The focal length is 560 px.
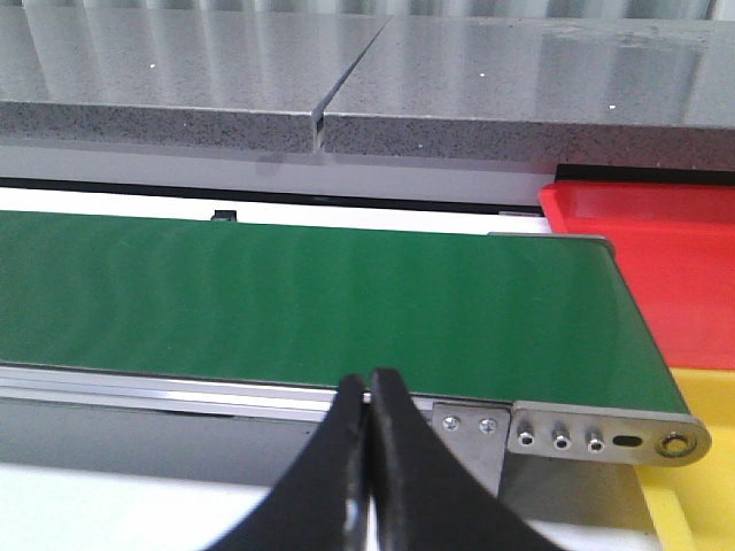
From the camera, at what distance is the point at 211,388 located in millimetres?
260

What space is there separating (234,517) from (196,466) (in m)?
0.03

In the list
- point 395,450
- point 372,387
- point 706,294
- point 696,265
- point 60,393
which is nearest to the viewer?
point 395,450

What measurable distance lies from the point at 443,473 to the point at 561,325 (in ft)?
0.76

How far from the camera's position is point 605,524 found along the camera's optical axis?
27.5cm

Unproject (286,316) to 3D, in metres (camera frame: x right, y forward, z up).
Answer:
(-0.041, 0.298, -0.028)

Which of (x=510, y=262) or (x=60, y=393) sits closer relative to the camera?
(x=60, y=393)

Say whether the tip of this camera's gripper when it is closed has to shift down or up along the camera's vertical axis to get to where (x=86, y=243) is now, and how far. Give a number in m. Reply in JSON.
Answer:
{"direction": "up", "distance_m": 0.044}

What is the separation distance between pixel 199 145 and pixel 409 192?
0.21m

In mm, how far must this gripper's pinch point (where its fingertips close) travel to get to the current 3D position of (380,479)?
26

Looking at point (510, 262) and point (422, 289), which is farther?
point (510, 262)

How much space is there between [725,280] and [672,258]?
4.2 cm

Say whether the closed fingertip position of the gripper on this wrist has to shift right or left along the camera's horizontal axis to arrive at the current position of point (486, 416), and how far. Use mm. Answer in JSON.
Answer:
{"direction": "right", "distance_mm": 50}

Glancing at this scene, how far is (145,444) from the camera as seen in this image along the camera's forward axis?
0.943 ft

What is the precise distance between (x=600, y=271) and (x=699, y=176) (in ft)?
0.82

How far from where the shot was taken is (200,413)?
269 mm

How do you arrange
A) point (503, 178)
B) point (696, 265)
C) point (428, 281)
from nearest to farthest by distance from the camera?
point (428, 281)
point (696, 265)
point (503, 178)

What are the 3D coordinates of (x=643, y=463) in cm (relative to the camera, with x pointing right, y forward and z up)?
(12.1, 24.7, -8.7)

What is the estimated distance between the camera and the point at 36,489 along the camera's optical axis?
0.29 meters

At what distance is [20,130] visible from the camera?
22.21 inches

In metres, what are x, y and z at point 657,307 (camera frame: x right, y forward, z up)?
(0.217, 0.420, -0.033)

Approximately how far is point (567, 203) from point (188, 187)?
1.237 ft

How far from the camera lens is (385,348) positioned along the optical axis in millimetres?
276

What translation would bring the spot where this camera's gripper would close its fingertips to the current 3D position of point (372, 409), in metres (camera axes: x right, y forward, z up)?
(-0.001, -0.019, 0.007)

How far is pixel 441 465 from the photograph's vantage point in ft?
0.26

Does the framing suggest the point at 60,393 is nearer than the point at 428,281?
Yes

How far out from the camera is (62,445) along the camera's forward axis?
11.62 inches
